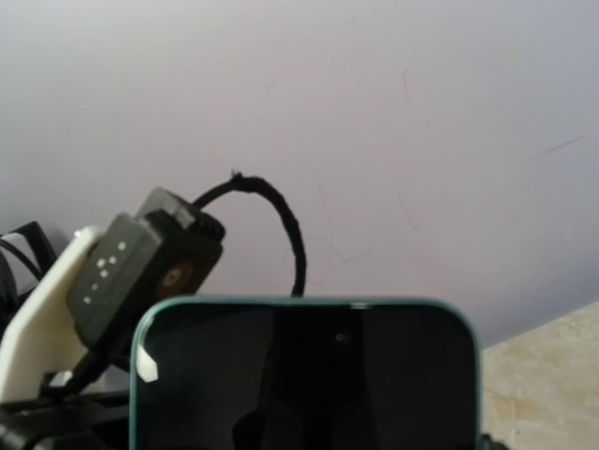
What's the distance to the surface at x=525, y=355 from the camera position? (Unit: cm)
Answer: 46.6 centimeters.
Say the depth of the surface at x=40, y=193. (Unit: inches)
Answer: 18.2 inches.
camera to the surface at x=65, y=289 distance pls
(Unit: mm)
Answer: 141 millimeters.
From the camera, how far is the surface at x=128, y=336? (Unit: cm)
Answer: 14.0 centimeters.
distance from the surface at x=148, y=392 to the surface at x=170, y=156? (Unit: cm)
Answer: 39.4 centimeters.
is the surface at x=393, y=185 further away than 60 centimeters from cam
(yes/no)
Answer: No.
